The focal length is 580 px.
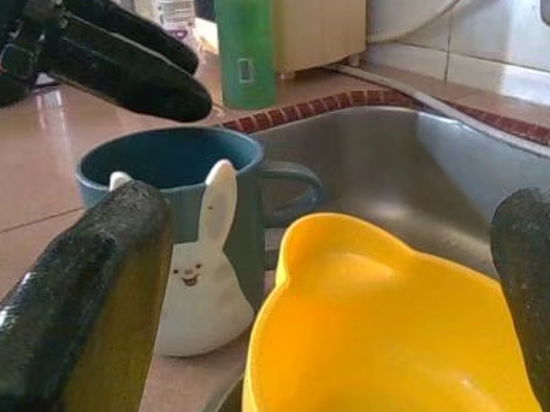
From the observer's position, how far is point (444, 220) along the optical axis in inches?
24.95

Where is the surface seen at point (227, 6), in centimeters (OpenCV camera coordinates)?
(-4.8, -20.4, 57.6)

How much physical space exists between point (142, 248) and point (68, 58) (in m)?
0.190

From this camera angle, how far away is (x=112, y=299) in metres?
0.069

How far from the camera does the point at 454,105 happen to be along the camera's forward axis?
2.005ft

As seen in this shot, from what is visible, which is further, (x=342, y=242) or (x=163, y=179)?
(x=163, y=179)

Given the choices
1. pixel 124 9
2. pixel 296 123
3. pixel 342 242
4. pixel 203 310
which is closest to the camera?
pixel 342 242

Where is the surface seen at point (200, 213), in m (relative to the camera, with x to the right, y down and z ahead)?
(-0.030, 0.003, 0.233)

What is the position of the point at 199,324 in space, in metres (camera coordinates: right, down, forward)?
(-0.034, 0.053, 0.260)

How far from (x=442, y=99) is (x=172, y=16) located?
1.540ft

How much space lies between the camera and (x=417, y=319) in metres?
0.207

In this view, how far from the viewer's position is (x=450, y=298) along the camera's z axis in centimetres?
20.4

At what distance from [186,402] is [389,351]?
0.332 ft

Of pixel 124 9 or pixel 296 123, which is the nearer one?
pixel 124 9

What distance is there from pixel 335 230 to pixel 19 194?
0.340 meters

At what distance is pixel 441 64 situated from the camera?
690 mm

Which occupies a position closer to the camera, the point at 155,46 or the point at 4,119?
the point at 155,46

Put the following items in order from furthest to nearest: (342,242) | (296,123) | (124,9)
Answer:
1. (296,123)
2. (124,9)
3. (342,242)

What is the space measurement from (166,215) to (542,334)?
0.061 metres

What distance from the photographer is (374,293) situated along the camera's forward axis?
0.209 meters

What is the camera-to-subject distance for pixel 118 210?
0.291ft

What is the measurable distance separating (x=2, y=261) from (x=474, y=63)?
0.533 metres

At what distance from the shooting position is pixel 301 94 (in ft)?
2.176
